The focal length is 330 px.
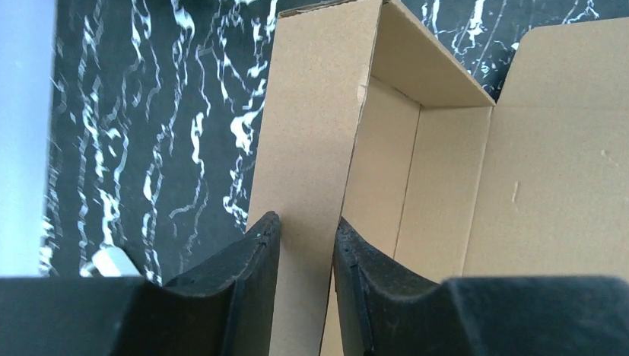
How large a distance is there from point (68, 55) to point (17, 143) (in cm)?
12.2

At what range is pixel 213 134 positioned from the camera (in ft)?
1.131

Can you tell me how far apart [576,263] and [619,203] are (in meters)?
0.047

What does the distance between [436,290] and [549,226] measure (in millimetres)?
252

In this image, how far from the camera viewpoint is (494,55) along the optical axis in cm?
28.5

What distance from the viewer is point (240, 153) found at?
0.338 meters

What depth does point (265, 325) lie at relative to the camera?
0.100 meters

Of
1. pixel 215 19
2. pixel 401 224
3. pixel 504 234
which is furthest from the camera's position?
pixel 215 19

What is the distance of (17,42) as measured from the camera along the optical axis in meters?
0.383

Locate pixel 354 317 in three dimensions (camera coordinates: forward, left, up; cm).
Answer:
(7.3, -0.9, -3.1)

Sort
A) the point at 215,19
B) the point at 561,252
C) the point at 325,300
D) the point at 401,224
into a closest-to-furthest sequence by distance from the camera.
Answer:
the point at 325,300 → the point at 561,252 → the point at 401,224 → the point at 215,19

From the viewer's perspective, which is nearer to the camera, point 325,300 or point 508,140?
point 325,300

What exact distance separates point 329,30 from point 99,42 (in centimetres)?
36.3

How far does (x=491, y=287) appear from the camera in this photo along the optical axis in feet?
0.111

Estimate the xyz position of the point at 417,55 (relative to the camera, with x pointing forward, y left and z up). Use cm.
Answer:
(17.2, -5.4, 6.4)

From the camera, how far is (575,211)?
0.226 m

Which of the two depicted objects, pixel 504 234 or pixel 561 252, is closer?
pixel 561 252

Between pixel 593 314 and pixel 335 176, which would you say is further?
pixel 335 176

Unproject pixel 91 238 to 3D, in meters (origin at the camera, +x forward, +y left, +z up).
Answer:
(0.382, 0.265, -0.072)

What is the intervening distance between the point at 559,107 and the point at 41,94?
537 millimetres

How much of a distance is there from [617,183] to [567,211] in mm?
32

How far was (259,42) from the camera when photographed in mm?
332

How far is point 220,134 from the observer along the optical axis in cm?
34.3
